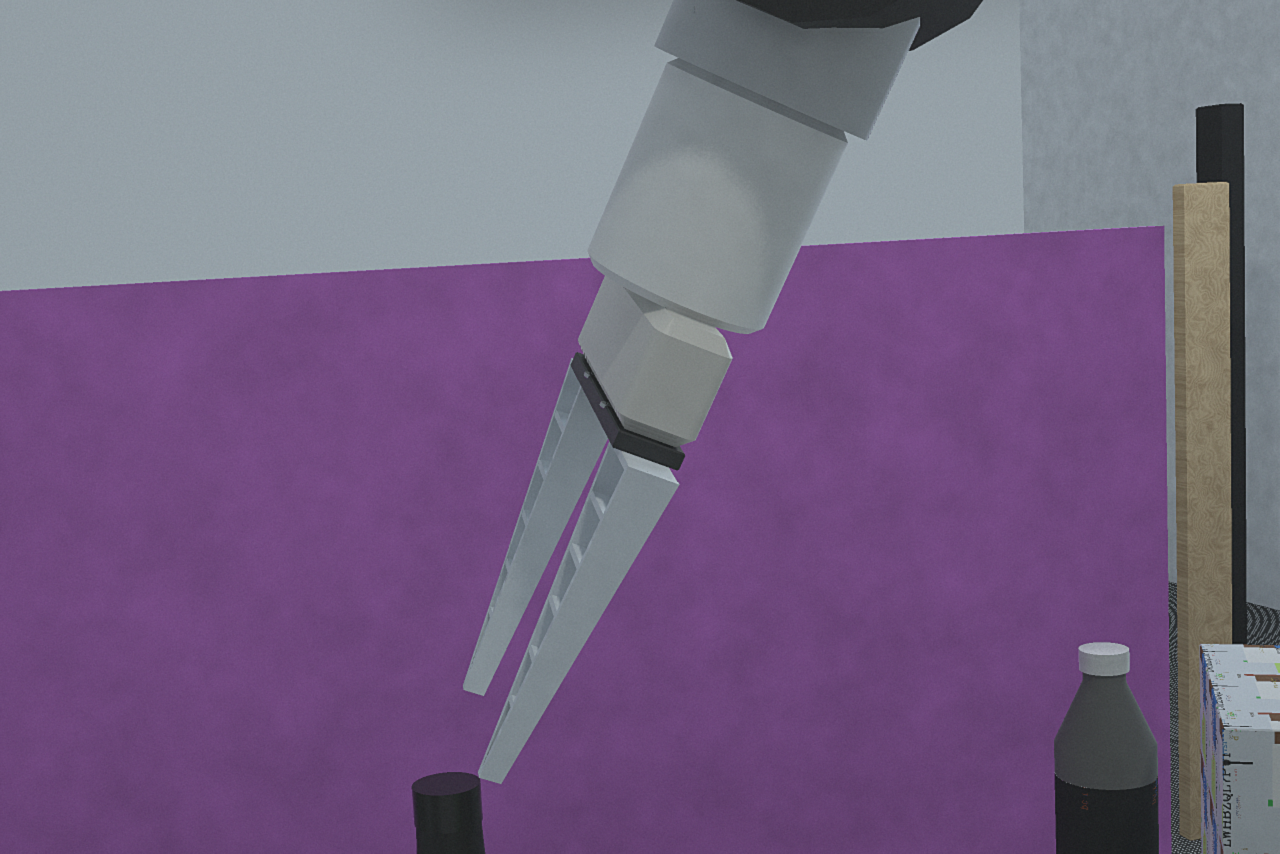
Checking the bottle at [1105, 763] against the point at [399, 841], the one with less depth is the bottle at [1105, 763].
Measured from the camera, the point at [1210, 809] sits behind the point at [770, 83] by 38 centimeters.
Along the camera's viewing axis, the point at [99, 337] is 108 centimeters out.
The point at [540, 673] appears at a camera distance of 52 centimeters.
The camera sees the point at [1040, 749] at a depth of 133 centimeters.
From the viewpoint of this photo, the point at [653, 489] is 49 centimeters away.
